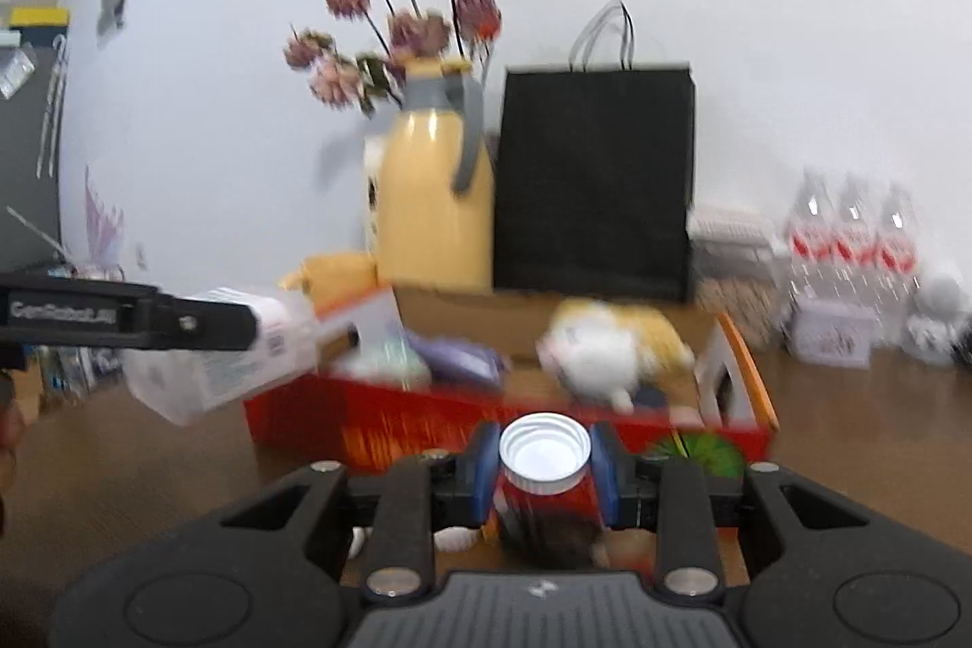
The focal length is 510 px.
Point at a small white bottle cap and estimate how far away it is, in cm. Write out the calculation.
Pixel: (544, 453)
Endpoints: (540, 413), (551, 496)
Apparent span = sqrt((551 - 540)^2 + (496 - 413)^2) = 84 px
Actual span ≈ 2.1 cm
Depth = focal length * actual span / apparent span = 510 * 2.1 / 84 = 12.8 cm
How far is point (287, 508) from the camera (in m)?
0.08
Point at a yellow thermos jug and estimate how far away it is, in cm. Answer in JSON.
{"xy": [434, 205], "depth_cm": 52.6}
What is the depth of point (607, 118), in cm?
58.0
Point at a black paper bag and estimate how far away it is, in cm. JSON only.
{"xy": [595, 185], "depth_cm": 60.4}
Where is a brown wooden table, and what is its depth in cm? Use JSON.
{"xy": [918, 456], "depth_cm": 31.0}
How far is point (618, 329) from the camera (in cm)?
31.6
